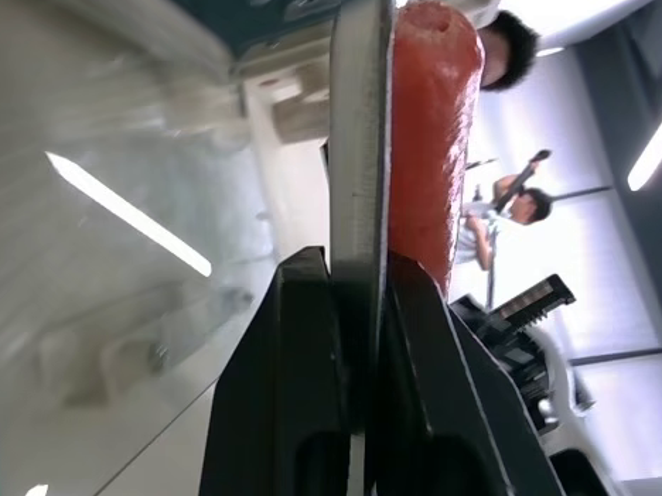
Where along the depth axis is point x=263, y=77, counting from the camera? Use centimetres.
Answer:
The distance from the camera to point x=263, y=77 is 37.5 centimetres.
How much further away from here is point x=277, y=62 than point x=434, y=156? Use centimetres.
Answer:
The depth of point x=277, y=62 exceeds that of point x=434, y=156 by 26.8 centimetres.
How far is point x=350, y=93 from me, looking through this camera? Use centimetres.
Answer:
Relative to the camera, point x=350, y=93 sits at a depth of 7.0 centimetres.
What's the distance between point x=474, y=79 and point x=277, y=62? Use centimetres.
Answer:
The segment joining point x=474, y=79 and point x=277, y=62 has a length of 29.1 centimetres.
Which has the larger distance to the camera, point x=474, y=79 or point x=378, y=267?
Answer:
Of point x=474, y=79 and point x=378, y=267, the camera is farther from point x=474, y=79.
